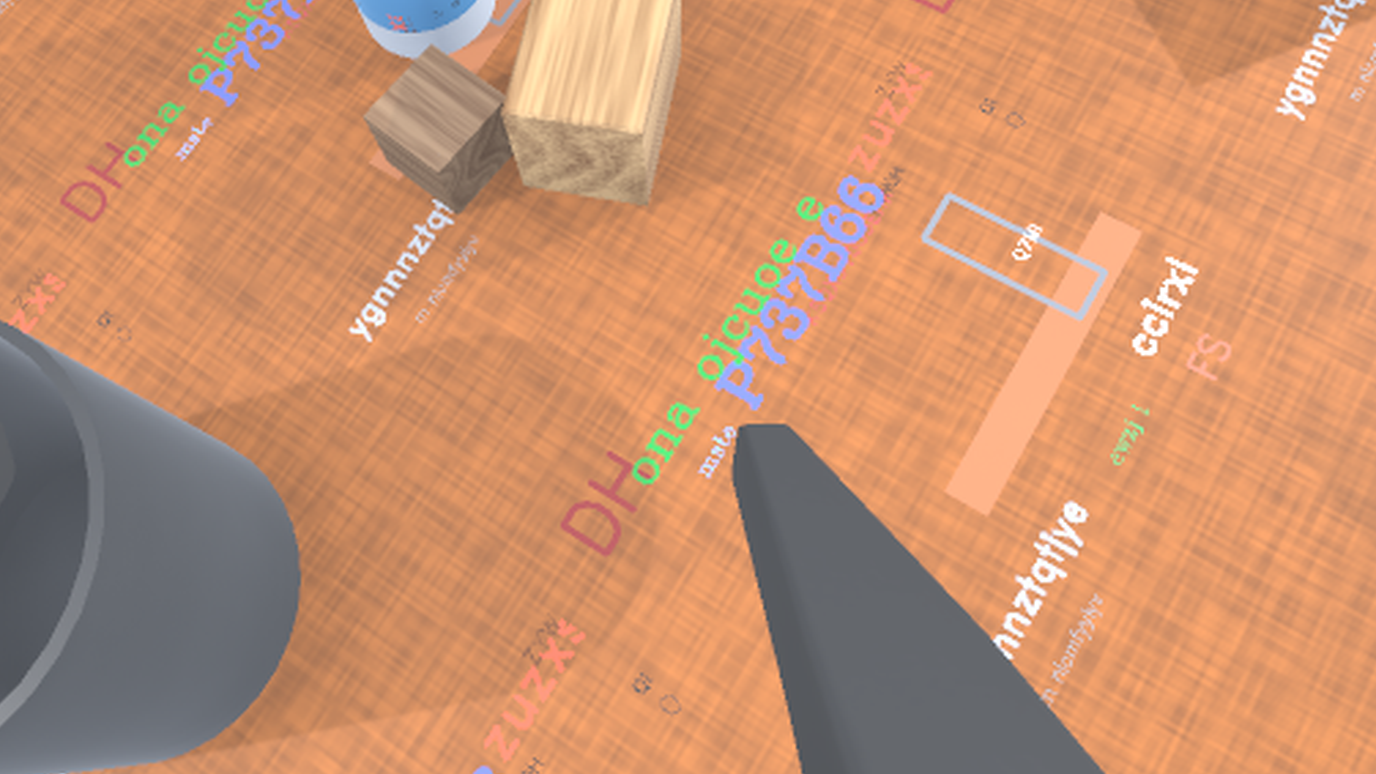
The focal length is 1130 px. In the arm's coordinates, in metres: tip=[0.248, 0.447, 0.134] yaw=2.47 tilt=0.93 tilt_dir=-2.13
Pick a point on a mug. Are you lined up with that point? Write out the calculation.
Mug: at (143, 594)
Going straight down, the gripper lands at: (584, 618)
Gap right in the image ≈ -0.078 m
Gap up in the image ≈ 0.000 m
Image right, in the arm's axes = (cos(yaw), sin(yaw)) = (cos(2.47), sin(2.47)) = (-0.783, 0.622)
Image up, in the arm's axes = (-sin(yaw), cos(yaw)) = (-0.622, -0.783)
Move = gap right × image right + gap up × image up = -0.078 × (-0.783, 0.622) + 0.000 × (-0.622, -0.783) = (0.061, -0.049) m
Goal = tip + move = (0.248, 0.447) + (0.061, -0.049) = (0.309, 0.398) m
Length of the move = √(0.061² + (-0.049)²) = 0.078 m
Lined up (within 0.02 m)? 0.078 ≥ 0.02, so no
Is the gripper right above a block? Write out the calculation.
Block: at (594, 75)
Going straight down, the gripper lands at: (584, 618)
Gap right in the image ≈ 0.009 m
Gap up in the image ≈ 0.133 m
Image right, in the arm's axes = (cos(yaw), sin(yaw)) = (cos(2.47), sin(2.47)) = (-0.783, 0.622)
Image up, in the arm's axes = (-sin(yaw), cos(yaw)) = (-0.622, -0.783)
Move = gap right × image right + gap up × image up = 0.009 × (-0.783, 0.622) + 0.133 × (-0.622, -0.783) = (-0.090, -0.099) m
Goal = tip + move = (0.248, 0.447) + (-0.090, -0.099) = (0.158, 0.348) m
Length of the move = √((-0.090)² + (-0.099)²) = 0.134 m
Lined up (within 0.02 m)? 0.134 ≥ 0.02, so no
